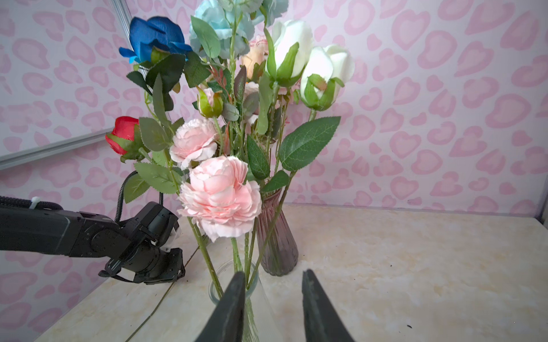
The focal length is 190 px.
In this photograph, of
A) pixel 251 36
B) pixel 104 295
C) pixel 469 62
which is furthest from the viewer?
pixel 104 295

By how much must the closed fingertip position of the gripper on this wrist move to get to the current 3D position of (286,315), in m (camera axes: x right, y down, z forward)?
(0.031, 0.224, 0.295)

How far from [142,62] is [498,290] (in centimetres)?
65.4

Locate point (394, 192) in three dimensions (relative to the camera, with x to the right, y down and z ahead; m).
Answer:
(0.385, 0.061, 0.602)

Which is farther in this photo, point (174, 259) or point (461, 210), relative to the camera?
point (461, 210)

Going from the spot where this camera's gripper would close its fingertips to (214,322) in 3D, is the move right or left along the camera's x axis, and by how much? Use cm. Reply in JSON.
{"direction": "left", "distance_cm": 1.8}

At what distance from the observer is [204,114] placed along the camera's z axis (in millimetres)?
216

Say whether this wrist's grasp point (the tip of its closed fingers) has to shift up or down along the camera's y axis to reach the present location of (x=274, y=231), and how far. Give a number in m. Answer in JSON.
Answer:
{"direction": "down", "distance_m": 0.076}

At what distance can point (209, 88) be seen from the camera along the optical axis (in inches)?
8.46

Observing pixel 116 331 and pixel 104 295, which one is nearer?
pixel 116 331

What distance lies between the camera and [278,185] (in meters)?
0.18

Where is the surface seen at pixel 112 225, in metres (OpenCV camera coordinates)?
(-0.285, 0.089, 0.342)

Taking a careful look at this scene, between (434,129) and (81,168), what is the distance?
41.49 inches

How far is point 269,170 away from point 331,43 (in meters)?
0.48

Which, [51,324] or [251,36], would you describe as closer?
[251,36]

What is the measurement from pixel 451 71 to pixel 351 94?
21.8 centimetres

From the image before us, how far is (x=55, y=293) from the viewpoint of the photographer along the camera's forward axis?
0.56m

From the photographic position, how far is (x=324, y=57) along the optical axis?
0.18 meters

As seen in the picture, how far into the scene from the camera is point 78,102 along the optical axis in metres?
0.62

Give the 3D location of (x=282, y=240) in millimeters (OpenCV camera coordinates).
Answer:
(24, 150, 445)

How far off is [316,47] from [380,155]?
19.07 inches

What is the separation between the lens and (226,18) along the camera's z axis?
21.9 cm

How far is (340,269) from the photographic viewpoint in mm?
452

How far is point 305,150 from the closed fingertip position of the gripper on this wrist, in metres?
0.12

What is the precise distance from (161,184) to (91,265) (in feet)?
2.19

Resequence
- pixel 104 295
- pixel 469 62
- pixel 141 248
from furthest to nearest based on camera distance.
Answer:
1. pixel 104 295
2. pixel 469 62
3. pixel 141 248

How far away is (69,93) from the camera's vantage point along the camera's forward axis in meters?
0.60
